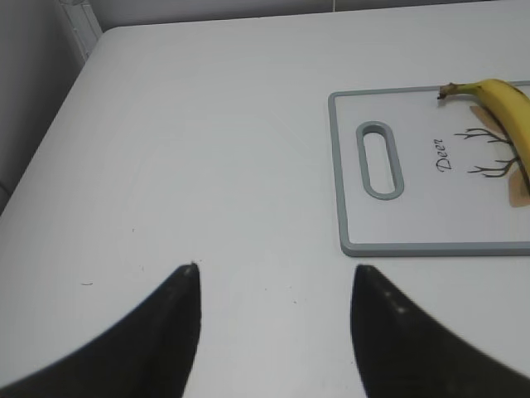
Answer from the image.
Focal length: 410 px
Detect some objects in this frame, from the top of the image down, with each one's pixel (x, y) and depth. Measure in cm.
yellow banana: [508, 104]; 43.1 cm
white cutting board: [443, 208]; 39.3 cm

